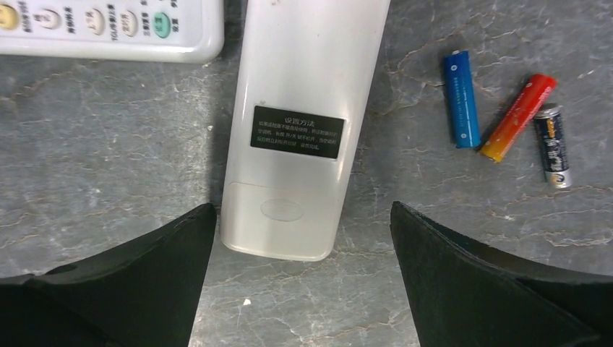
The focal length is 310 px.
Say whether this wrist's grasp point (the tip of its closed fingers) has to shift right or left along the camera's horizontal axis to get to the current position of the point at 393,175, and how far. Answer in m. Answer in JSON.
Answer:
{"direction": "right", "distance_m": 0.046}

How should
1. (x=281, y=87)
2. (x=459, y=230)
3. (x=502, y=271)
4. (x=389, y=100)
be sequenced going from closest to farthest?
1. (x=502, y=271)
2. (x=281, y=87)
3. (x=389, y=100)
4. (x=459, y=230)

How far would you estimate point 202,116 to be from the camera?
14.3cm

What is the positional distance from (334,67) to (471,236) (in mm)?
118

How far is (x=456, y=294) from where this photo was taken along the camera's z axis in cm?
8.5

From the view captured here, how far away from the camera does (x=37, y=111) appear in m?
0.138

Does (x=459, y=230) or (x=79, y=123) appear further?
(x=459, y=230)

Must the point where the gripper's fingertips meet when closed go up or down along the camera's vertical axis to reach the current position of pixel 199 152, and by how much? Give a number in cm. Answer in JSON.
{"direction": "up", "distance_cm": 2.8}

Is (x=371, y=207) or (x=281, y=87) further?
(x=371, y=207)

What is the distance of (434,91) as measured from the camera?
5.73 inches

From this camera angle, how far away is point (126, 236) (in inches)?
6.19

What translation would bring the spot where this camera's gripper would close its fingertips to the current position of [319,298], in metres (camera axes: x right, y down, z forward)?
(0.009, 0.052, 0.025)

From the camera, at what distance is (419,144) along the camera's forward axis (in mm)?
152

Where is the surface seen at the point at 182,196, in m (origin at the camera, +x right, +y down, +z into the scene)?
(-0.060, 0.011, 0.153)

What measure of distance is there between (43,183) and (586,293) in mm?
196

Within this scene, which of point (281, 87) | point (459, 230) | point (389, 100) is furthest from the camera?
point (459, 230)

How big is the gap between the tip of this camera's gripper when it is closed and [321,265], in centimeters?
3.8

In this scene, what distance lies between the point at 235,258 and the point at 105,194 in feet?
0.232

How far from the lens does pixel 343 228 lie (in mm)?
163

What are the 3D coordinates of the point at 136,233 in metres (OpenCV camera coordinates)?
(-0.085, 0.030, 0.157)

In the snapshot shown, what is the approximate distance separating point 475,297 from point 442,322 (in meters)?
0.023

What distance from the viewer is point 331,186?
0.136 meters

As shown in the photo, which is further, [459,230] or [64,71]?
[459,230]

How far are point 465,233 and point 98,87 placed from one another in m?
0.193

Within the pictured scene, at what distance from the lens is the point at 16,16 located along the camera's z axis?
109mm

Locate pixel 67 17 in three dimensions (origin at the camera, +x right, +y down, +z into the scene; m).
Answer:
(-0.084, -0.055, 0.110)

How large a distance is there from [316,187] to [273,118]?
3.5 centimetres
